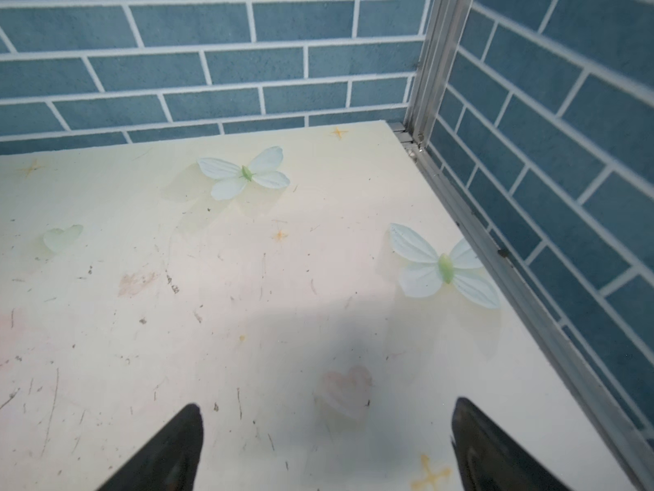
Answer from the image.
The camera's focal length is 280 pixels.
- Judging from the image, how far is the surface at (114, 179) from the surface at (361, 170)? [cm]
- 28.7 centimeters
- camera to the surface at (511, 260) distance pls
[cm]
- 33.1 centimeters
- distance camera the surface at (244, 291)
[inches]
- 9.2 inches
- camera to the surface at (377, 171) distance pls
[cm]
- 34.4 centimeters
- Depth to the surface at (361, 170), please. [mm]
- 345 millimeters
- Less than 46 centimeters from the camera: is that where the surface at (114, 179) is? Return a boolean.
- true
